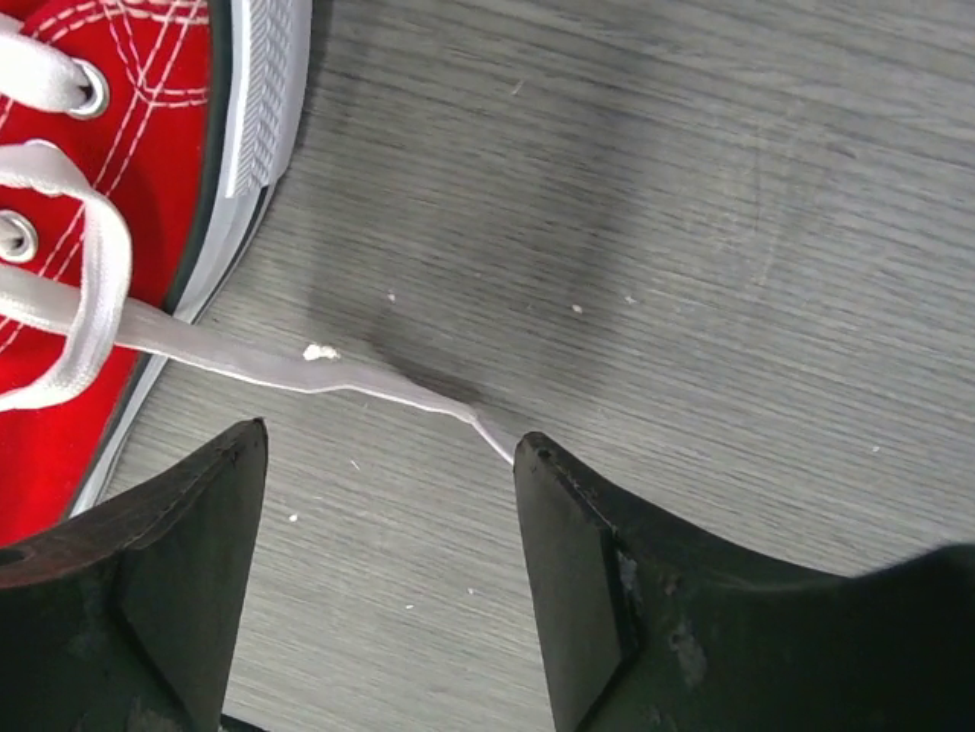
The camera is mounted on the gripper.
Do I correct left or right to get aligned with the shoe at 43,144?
Left, as far as I can tell.
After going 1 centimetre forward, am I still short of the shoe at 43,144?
Yes
